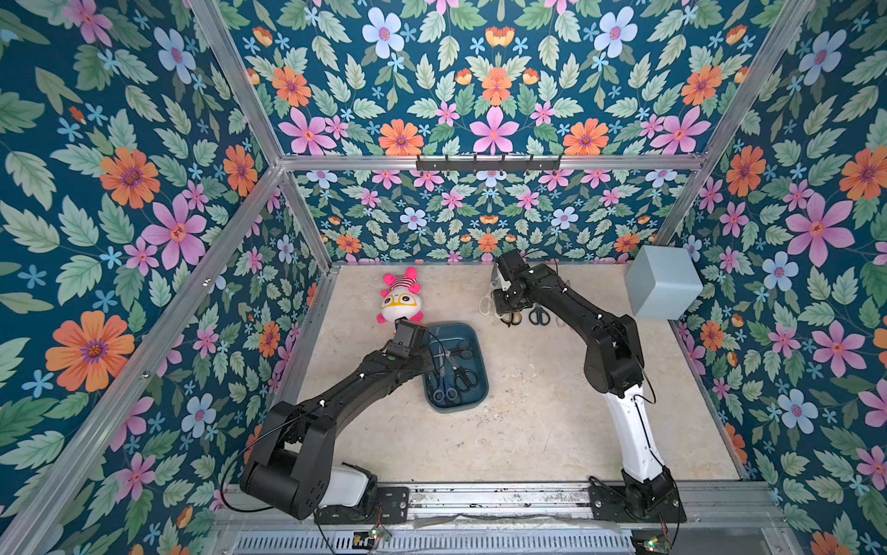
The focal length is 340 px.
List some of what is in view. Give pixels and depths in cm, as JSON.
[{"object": "grey cube box", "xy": [662, 282], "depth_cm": 96.7}]
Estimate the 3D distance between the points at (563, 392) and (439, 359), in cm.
35.6
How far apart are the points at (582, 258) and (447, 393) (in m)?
0.717
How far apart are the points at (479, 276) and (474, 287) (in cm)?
6.2
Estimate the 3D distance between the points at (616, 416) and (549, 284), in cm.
28.8
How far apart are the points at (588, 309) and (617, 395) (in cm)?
16.3
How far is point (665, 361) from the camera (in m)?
0.982
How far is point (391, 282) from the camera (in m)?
1.111
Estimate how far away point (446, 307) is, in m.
1.108
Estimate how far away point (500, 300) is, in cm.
91.7
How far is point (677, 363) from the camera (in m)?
0.981
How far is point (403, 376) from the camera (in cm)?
65.0
